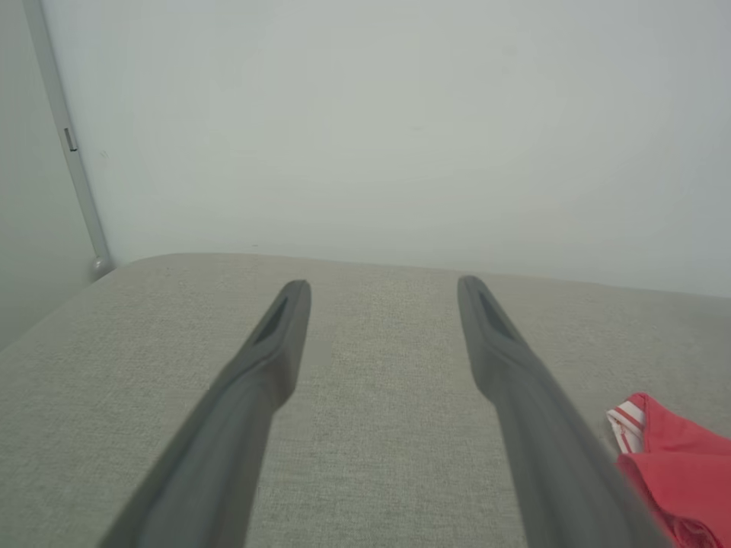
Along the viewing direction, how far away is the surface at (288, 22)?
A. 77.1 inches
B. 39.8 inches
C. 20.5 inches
C
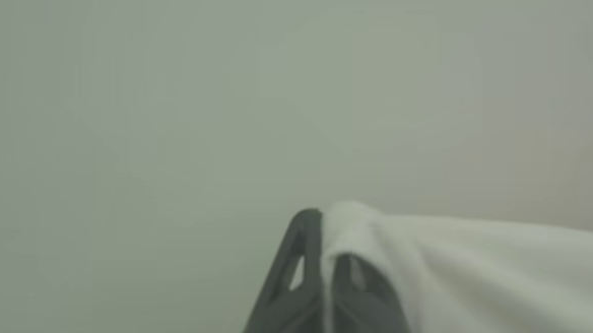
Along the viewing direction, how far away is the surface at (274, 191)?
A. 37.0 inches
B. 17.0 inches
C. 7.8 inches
C
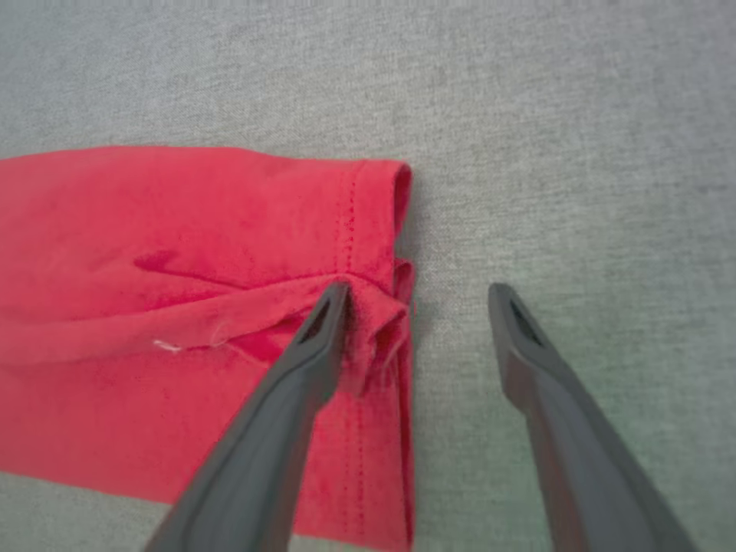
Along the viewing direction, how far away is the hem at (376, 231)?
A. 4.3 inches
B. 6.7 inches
A
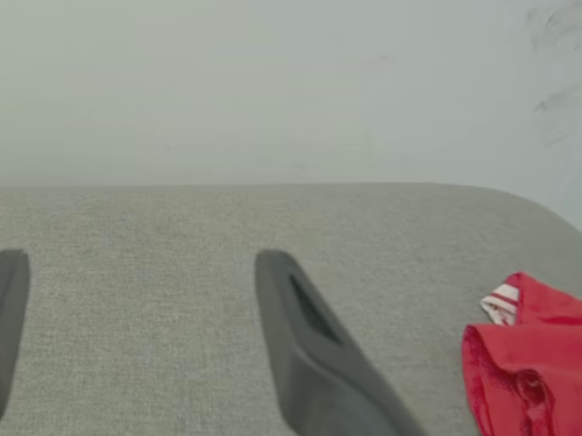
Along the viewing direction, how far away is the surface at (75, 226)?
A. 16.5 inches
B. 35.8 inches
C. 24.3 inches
A
